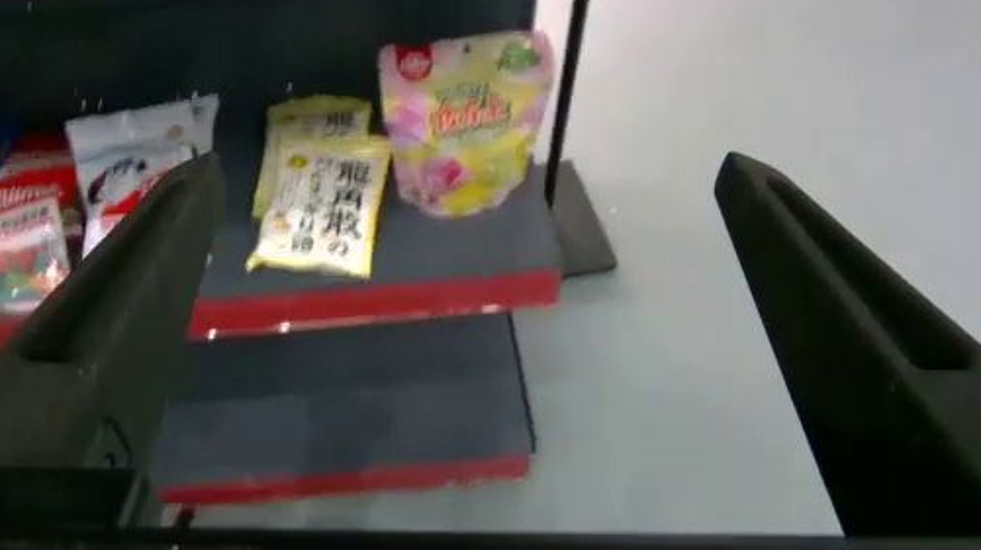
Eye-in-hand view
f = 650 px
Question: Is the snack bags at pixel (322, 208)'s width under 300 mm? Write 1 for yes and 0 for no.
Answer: 1

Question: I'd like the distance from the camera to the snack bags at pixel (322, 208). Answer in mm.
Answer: 715 mm

